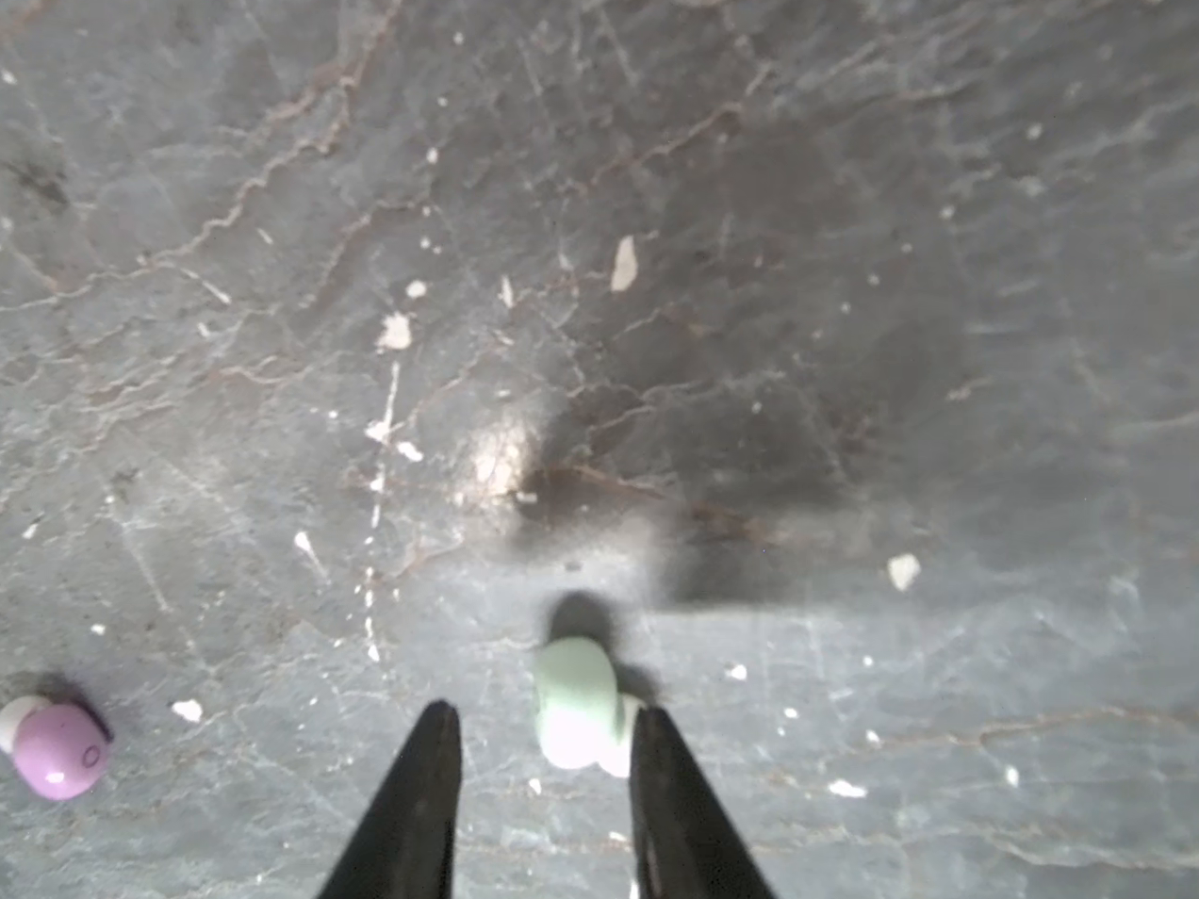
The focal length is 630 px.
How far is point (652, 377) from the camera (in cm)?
9.4
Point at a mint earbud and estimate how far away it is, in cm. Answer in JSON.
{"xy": [573, 708], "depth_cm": 11.2}
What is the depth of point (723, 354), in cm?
9.0
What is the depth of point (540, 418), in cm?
10.1
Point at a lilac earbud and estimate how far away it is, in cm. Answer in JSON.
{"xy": [59, 752], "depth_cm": 14.9}
